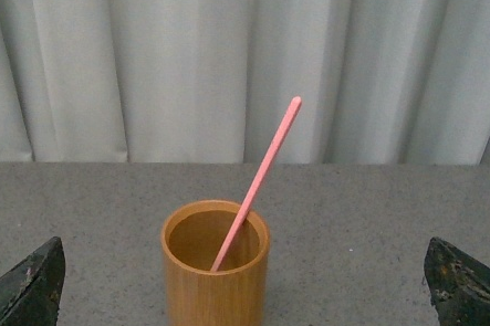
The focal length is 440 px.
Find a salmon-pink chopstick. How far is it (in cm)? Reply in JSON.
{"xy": [258, 180], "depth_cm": 33.6}
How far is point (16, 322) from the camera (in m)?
0.077
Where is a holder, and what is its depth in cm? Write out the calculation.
Pixel: (217, 306)
Edges: (166, 291), (263, 291)
Apparent span = 263 - 166 = 97 px
True span ≈ 7.2 cm
Distance from the camera = focal length * true span / apparent span = 440 * 7.2 / 97 = 32.7 cm
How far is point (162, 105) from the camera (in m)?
0.615
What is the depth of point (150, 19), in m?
0.557
